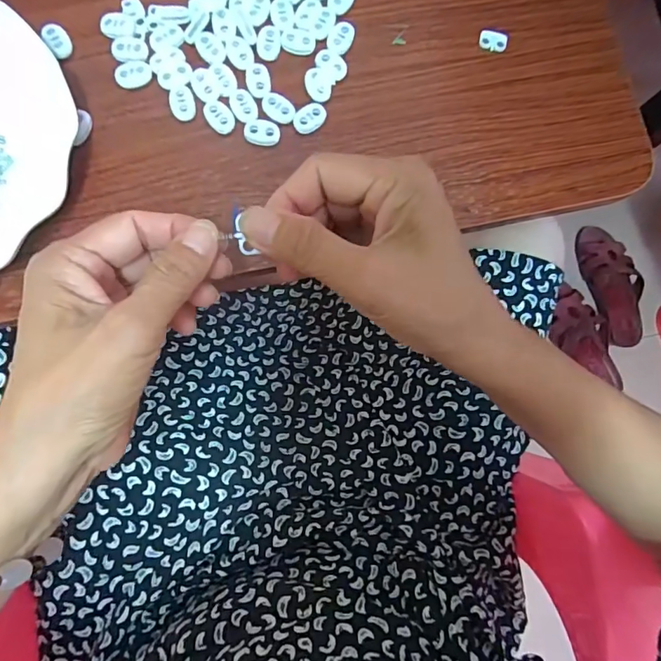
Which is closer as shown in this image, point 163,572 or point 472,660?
point 472,660

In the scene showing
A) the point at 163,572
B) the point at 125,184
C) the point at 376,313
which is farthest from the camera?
the point at 163,572

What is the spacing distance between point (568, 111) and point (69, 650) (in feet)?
1.744

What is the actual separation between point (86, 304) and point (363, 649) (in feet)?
0.863

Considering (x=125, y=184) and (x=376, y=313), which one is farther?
(x=125, y=184)

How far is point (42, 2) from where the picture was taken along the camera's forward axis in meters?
0.316

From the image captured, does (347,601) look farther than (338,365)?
No

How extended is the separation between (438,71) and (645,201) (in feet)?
3.010

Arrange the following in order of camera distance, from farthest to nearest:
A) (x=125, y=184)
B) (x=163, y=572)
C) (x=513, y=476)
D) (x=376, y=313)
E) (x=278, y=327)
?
(x=278, y=327)
(x=513, y=476)
(x=163, y=572)
(x=125, y=184)
(x=376, y=313)

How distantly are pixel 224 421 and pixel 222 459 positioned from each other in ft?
0.113

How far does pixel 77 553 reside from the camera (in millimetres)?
354

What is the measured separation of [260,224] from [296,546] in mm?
280

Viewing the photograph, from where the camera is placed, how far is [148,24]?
0.313 metres

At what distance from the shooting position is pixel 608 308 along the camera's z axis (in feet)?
2.804

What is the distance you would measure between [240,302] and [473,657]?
0.345 meters

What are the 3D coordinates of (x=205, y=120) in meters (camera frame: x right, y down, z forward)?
(-0.080, -0.135, 0.307)

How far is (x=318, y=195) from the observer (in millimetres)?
217

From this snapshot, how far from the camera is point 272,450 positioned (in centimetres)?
39.3

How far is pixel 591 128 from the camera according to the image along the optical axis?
0.326m

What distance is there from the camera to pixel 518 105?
12.89 inches

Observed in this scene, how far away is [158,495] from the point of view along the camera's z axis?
0.369 metres

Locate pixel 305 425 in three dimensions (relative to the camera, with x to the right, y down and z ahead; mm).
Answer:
(-21, 82, 411)

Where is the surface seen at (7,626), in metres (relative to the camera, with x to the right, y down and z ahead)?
(-0.225, 0.206, 0.331)
